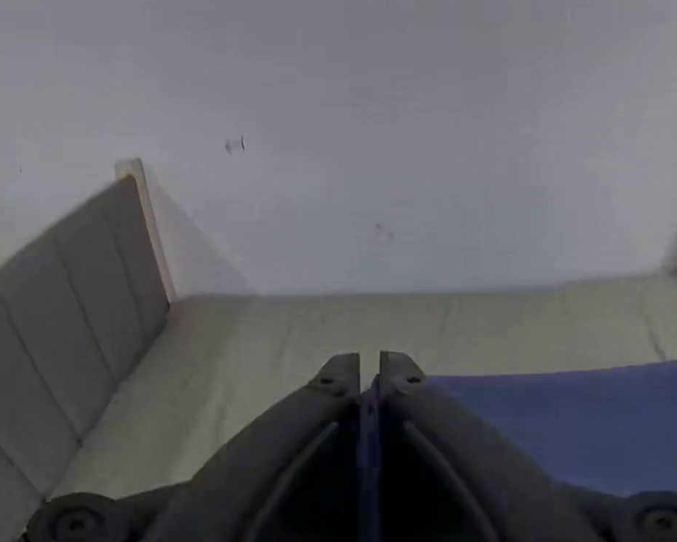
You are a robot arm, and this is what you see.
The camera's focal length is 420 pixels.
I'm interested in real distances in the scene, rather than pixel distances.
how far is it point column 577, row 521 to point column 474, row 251 0.952 metres.
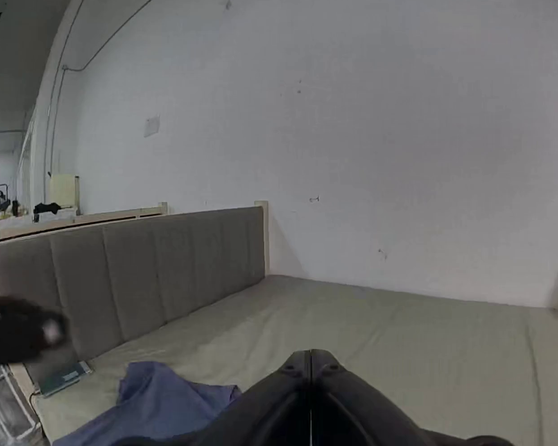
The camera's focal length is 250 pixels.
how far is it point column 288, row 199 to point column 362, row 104 0.563 metres.
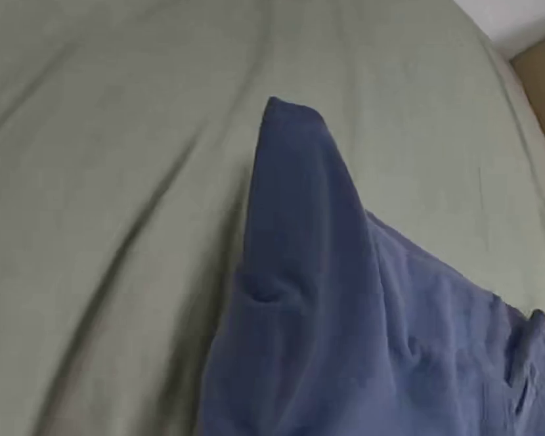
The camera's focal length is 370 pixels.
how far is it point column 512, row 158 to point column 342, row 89 0.377 metres.
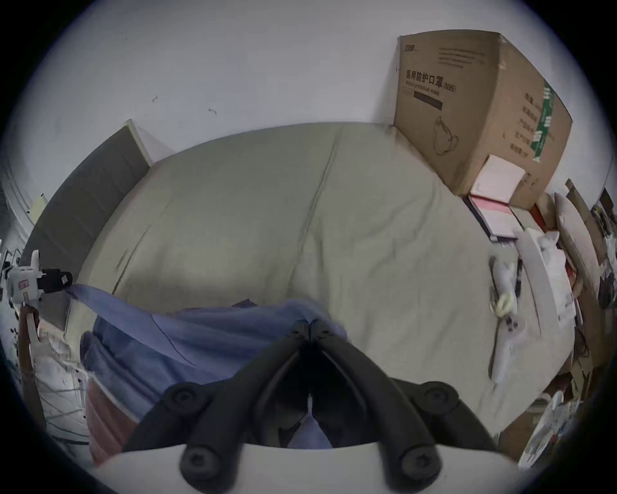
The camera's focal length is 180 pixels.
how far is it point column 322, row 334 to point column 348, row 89 0.941 metres.
